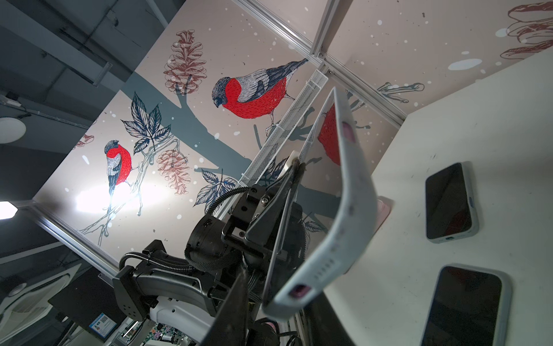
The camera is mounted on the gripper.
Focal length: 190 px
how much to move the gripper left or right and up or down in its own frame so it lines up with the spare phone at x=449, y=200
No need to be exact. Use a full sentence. It's 31 cm right and 11 cm down in the gripper's frame.
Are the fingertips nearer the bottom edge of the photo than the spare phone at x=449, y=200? Yes.
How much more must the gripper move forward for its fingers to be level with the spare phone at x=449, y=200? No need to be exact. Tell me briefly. Roughly 22 cm.
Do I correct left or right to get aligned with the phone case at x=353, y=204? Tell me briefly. Right, that's it.
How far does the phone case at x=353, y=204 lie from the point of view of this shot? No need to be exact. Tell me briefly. 5 cm.
